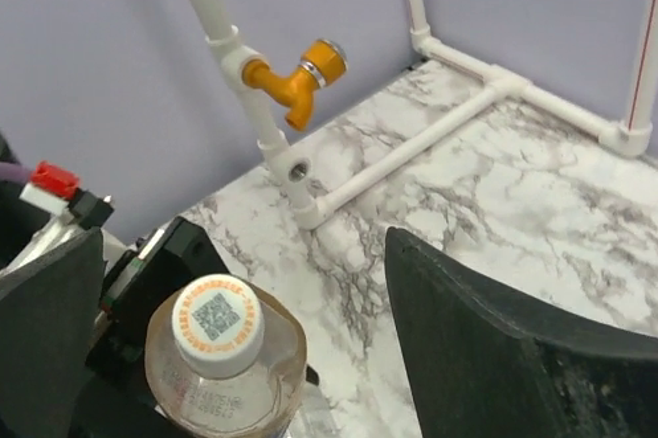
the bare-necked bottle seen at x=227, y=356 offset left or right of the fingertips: left: 0.5 cm
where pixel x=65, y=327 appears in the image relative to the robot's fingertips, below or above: below
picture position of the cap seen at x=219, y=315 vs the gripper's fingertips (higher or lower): lower
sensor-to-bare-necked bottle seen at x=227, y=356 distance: 15.8 cm
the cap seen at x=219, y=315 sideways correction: left: 0.8 cm
